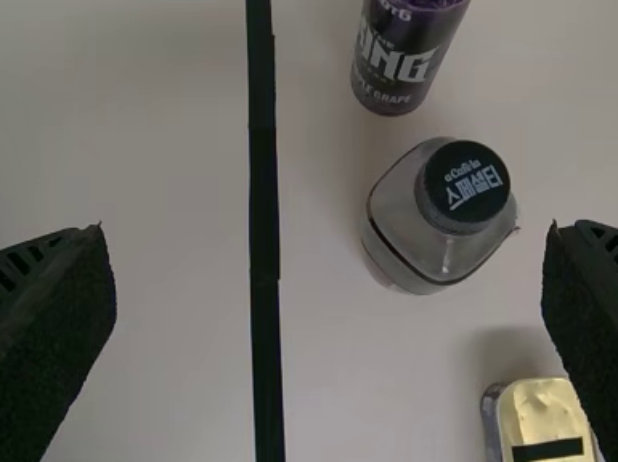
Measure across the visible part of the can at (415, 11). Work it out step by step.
Actual span ≈ 5.4 cm
Edges: (363, 2), (461, 20)
Span in pixels = √((461 - 363)² + (20 - 2)²) = 100 px
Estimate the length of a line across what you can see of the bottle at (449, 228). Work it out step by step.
Actual span ≈ 6.4 cm
Edges: (390, 169), (483, 262)
Span in pixels = √((483 - 390)² + (262 - 169)²) = 132 px
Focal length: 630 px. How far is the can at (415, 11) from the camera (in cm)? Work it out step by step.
Distance from the camera = focal length · actual span / span in pixels = 630 · 5.4 / 100 = 34.0 cm
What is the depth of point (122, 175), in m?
0.422
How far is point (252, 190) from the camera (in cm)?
42.9
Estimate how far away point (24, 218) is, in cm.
40.8
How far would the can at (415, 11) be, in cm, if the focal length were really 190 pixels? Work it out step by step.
Distance from the camera = focal length · actual span / span in pixels = 190 · 5.4 / 100 = 10.3 cm
